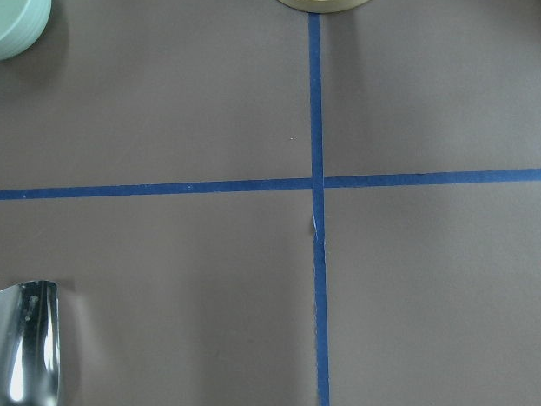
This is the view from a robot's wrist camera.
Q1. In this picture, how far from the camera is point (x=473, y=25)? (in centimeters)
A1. 35 centimeters.

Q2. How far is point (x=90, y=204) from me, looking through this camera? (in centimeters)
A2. 39 centimeters.

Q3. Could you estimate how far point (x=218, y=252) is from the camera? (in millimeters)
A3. 365 millimeters.

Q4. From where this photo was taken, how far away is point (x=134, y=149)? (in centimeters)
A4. 38 centimeters.

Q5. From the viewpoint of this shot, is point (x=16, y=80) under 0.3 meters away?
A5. Nope.

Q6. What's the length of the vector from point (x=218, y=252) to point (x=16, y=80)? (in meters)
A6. 0.27 meters.

